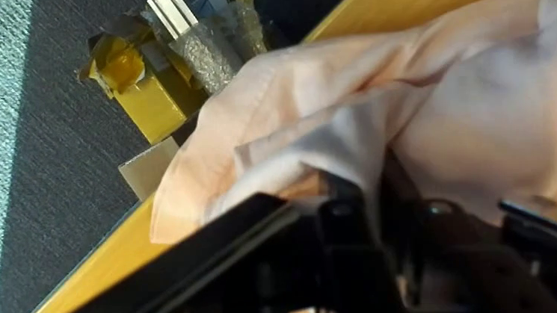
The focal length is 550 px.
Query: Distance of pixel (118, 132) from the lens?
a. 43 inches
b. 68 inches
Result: a
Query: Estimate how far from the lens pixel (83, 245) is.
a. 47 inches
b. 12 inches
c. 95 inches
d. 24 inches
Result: a
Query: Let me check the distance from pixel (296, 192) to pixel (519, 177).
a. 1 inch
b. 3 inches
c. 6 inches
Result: b
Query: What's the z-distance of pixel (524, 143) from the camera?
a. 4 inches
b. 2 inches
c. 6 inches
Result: c
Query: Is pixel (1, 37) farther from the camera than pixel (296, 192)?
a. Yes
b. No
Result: a
